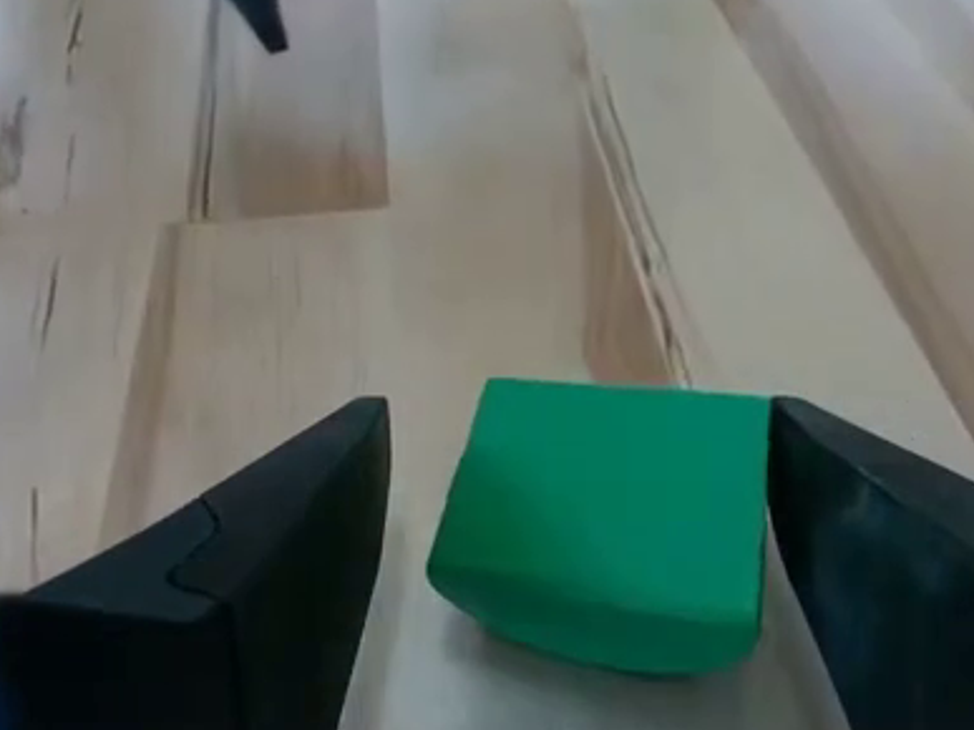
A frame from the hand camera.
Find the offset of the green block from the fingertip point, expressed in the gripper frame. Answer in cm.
right 0.1, down 0.1, back 1.7
